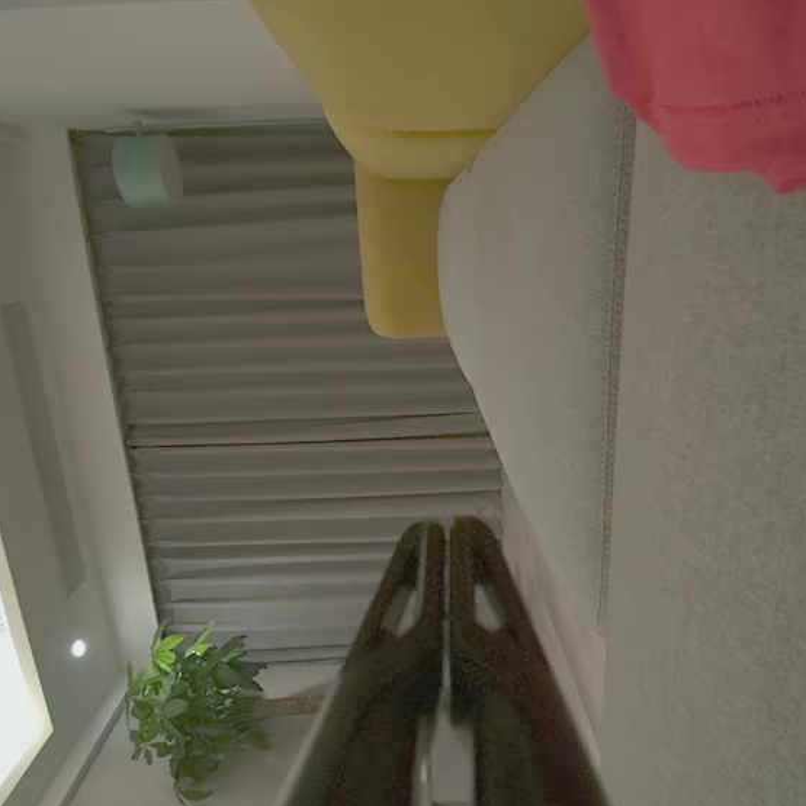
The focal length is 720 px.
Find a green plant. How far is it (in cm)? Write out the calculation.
Position in the image: (189, 699)
Edges: (134, 756), (248, 661)
Size in the image = √((248 - 134)² + (756 - 661)²) = 148 px
Real size ≈ 67.1 cm
Distance from the camera = focal length · real size / size in the image = 720 · 67.1 / 148 = 326.4 cm
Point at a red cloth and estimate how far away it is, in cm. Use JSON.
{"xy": [783, 16], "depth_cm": 15.9}
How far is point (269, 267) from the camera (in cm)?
352.6
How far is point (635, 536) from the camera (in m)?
0.362
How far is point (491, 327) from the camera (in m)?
1.135
